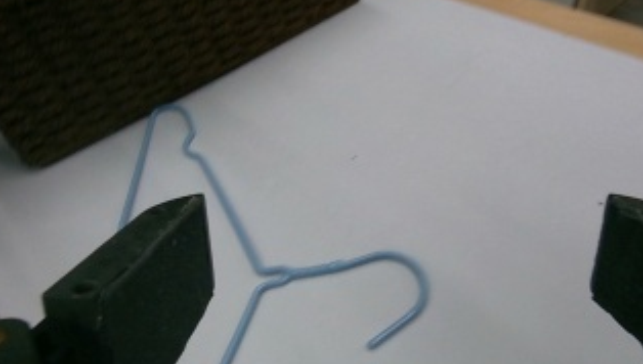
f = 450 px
For this image, determine the depth of the hook at x=418, y=283. I need it in centimetres.
Looks like 25.7 centimeters.
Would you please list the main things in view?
A blue hanger and a dark brown woven basket are on a white surface, with dark gripper fingers at the edges.
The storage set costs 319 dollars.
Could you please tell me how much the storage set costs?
The storage set costs 319 dollars.
Depth reading at the spot at pixel x=285, y=260 (centimetres)?
28.3 centimeters or so.
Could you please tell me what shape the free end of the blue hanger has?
A curved hook
what depth is the spot at pixel x=23, y=93 at
I need it in centimetres.
Estimated at 34.9 centimeters.
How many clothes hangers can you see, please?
One hanger
